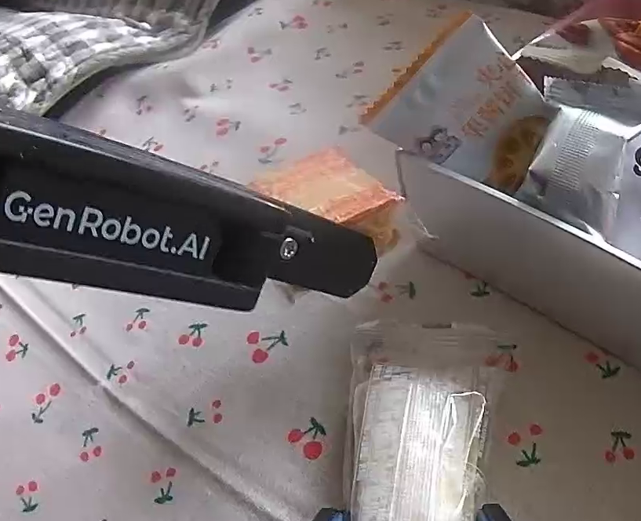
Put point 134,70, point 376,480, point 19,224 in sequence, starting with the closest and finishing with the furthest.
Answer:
point 19,224
point 376,480
point 134,70

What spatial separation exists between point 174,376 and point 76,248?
0.143m

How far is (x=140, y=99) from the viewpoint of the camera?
1.133 ft

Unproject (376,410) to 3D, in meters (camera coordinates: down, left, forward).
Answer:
(0.038, -0.014, 0.145)

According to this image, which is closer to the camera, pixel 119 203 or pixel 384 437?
pixel 119 203

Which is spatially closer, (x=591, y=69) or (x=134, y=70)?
(x=591, y=69)

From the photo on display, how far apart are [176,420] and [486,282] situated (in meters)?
0.120

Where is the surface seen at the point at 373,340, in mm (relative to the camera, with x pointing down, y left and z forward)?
(26, -17, 193)

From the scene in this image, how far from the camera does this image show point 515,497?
150 millimetres

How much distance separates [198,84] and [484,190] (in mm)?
233

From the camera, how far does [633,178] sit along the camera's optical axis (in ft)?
0.519

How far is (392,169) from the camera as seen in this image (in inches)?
10.02

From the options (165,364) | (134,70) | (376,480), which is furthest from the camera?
(134,70)

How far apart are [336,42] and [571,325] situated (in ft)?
0.791

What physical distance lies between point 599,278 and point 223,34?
294 millimetres

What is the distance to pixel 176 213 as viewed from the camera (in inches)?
3.36

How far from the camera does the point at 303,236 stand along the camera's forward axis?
134 millimetres

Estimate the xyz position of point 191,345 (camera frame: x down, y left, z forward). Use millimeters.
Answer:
(31, 50, 218)

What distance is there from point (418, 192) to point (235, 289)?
0.112 meters

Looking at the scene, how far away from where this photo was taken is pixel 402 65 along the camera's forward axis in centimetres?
31.4

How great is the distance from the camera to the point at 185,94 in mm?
343

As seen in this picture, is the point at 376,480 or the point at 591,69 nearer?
the point at 376,480

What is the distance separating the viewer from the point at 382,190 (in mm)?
166
